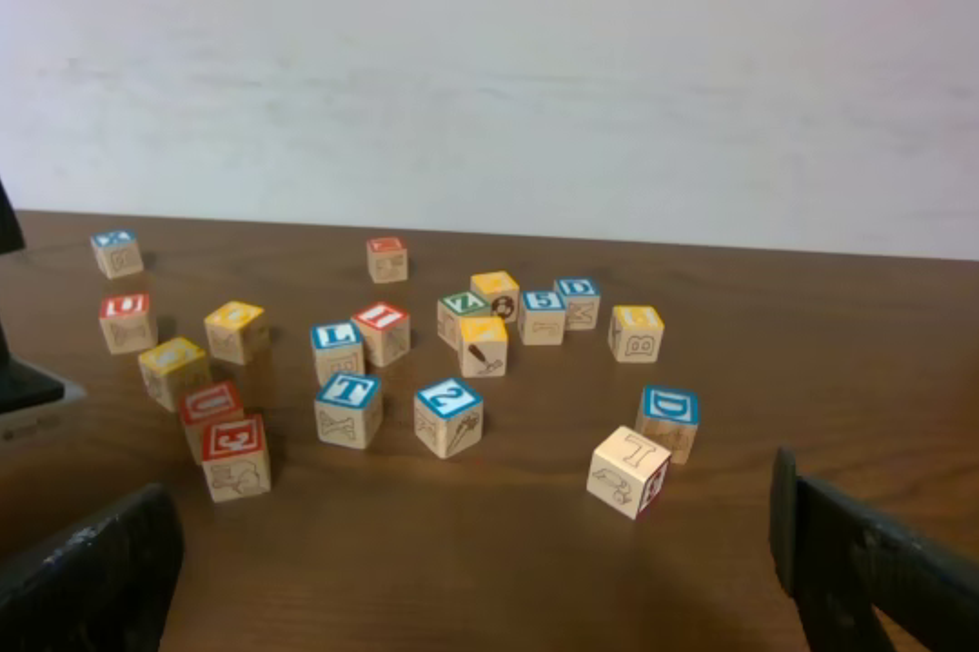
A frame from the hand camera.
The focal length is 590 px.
Can you confirm the jaws are lined up with the cube seen at (349, 402) to within 5 cm? Answer yes or no.
Answer: no
How far sideways must you move the gripper to be aligned with the pale block seen at (126, 316)?
Answer: 23.9 cm left
How far does the arm still need to advance before the fingertips are even with the pale block seen at (126, 316)?
Answer: 29.5 cm
how far in front of the tool tip is the cube seen at (349, 402), along the approach
Answer: 21.1 cm
